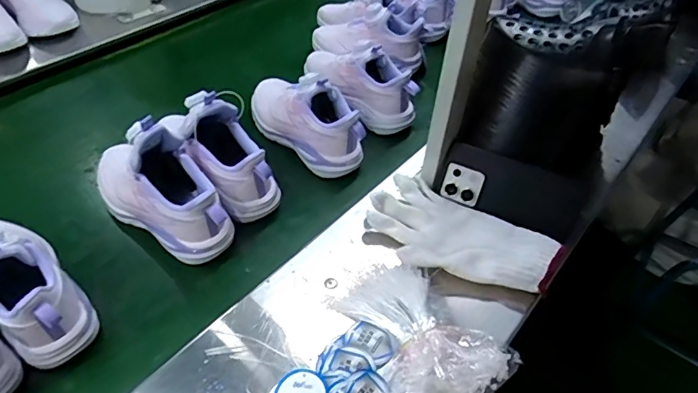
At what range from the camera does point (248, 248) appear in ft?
1.975

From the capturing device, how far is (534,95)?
56.7 cm

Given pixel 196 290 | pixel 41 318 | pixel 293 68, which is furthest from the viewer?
pixel 293 68

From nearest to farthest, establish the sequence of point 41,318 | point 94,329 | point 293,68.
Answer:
point 41,318 < point 94,329 < point 293,68

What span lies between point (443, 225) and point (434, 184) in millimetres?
66

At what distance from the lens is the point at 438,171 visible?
2.022ft

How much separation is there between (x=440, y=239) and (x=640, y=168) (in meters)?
1.161

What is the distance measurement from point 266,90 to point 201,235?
0.282 m

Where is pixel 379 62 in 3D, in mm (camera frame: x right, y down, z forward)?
(47, -206, 763)

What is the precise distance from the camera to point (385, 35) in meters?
0.840

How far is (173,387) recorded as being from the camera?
0.446 m

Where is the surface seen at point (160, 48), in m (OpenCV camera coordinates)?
(-0.338, -0.265, 0.887)

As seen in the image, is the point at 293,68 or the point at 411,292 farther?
the point at 293,68

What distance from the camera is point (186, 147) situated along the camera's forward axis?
575mm

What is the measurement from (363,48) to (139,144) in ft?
1.156

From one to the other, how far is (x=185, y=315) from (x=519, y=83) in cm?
45.1

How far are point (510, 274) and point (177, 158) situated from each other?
39.1cm

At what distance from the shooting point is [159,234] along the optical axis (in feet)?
1.842

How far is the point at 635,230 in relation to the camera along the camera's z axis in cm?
146.8

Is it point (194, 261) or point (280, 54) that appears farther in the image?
point (280, 54)

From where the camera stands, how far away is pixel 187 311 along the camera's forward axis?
533 millimetres

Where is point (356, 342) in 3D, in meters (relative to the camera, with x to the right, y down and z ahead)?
(0.007, 0.141, 0.478)

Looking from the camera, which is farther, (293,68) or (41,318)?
(293,68)
